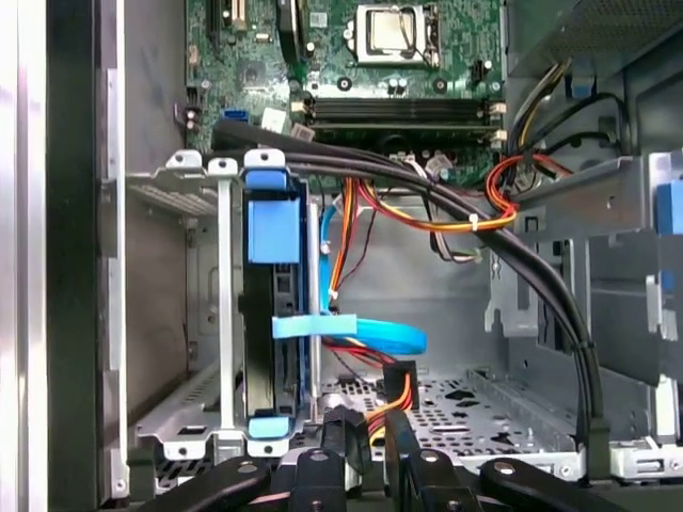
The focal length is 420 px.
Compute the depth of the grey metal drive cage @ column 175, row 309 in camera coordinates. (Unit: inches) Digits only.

11.6

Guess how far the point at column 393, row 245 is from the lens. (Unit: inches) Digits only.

13.4

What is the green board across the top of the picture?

A computer motherboard

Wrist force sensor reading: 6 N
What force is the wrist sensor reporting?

6 N

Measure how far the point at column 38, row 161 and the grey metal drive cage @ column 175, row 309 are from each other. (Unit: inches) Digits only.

6.7

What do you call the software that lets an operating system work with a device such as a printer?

A driver

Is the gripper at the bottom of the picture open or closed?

It is slightly open, with a narrow gap between its black fingers.

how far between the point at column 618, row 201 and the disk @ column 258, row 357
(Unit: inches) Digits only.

7.3

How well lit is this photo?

It is brightly lit, so most parts inside the case are easy to see.

